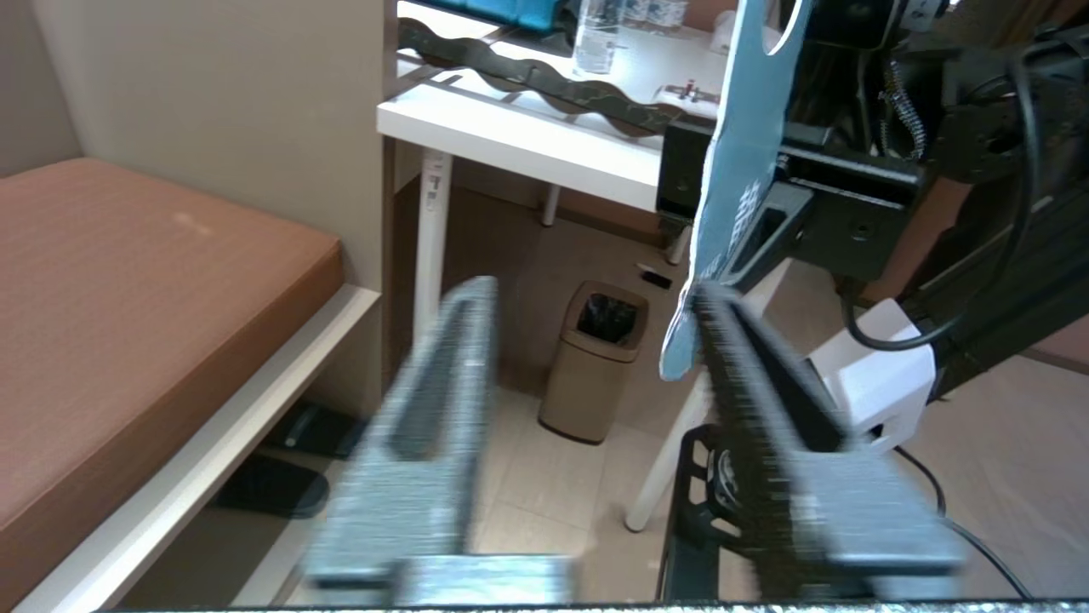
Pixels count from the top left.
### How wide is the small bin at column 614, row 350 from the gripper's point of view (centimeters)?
Just about 14.8 cm.

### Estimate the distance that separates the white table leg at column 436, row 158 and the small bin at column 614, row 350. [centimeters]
Around 51.4 cm, point to point.

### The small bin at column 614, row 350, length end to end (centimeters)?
Around 34.1 cm long.

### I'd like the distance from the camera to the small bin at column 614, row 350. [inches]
Looks like 41.7 in.

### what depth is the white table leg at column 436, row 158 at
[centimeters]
Its depth is about 72.0 cm.

